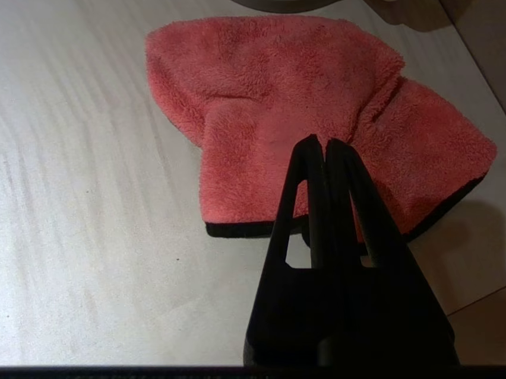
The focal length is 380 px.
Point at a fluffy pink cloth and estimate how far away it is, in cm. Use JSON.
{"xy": [307, 106], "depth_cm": 19.5}
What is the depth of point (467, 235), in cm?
23.4
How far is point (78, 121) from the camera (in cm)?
24.3
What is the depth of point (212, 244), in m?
0.228
